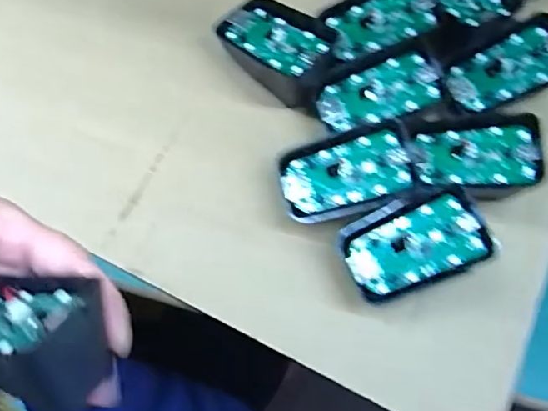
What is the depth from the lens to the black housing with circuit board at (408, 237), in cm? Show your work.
Edge pixels: (347, 270), (478, 214)
Actual size across the line of sight ≈ 7.4 cm
Size in pixels = sqrt((478 - 347)^2 + (270 - 214)^2) = 142 px
Focal length ≈ 540 px
Distance = focal length * actual size / size in pixels = 540 * 7.4 / 142 = 28.1 cm
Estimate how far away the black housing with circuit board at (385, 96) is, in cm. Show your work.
Edge pixels: (319, 120), (438, 68)
Actual size across the line of sight ≈ 7.5 cm
Size in pixels = sqrt((438 - 319)^2 + (120 - 68)^2) = 130 px
Distance = focal length * actual size / size in pixels = 540 * 7.5 / 130 = 31.2 cm
